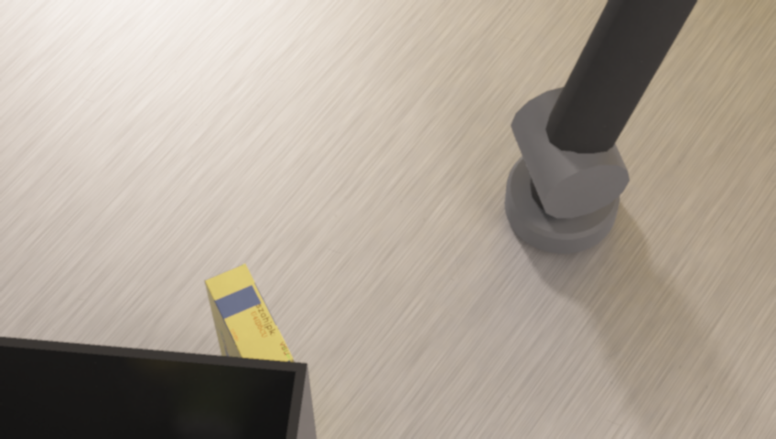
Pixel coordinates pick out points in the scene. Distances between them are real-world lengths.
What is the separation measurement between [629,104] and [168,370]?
456mm

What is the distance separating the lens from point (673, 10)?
3.999 feet

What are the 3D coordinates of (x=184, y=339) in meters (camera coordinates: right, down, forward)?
(-0.191, 0.113, 1.432)

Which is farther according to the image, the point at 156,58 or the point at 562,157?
the point at 156,58

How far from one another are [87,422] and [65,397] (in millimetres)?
51

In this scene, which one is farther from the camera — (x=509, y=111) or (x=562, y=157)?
(x=509, y=111)

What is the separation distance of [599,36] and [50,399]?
1.800 feet

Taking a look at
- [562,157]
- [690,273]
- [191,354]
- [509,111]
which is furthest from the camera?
[509,111]

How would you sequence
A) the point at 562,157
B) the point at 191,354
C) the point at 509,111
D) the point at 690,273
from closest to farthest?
the point at 191,354 < the point at 562,157 < the point at 690,273 < the point at 509,111

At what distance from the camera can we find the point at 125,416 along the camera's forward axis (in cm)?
128.1

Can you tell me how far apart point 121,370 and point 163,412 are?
0.079m

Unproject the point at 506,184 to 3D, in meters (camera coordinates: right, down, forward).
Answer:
(0.115, -0.034, 1.481)

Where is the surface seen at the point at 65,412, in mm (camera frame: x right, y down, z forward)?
(-272, 162, 1286)

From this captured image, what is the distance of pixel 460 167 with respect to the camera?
152.9 centimetres

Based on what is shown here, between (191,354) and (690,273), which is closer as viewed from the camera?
(191,354)

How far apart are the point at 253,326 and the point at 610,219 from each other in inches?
15.67

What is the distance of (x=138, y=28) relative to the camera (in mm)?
1624

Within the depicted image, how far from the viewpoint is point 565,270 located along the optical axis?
1.467m

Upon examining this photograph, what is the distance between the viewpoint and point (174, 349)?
142.7 cm

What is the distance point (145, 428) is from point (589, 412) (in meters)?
0.400

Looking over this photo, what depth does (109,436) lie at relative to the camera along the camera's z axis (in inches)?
52.08

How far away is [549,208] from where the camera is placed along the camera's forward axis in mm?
1403

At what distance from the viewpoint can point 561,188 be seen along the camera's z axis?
1.379 m
